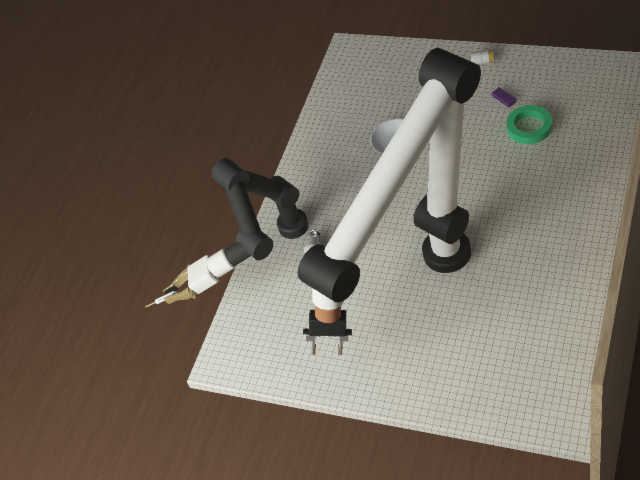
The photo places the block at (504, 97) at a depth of 9.0 ft.
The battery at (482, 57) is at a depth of 9.3 ft.
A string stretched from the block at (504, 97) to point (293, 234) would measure 2.2 ft.
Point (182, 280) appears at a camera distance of 8.0 ft.
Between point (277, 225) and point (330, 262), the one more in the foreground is point (330, 262).
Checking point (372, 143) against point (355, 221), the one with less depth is point (355, 221).
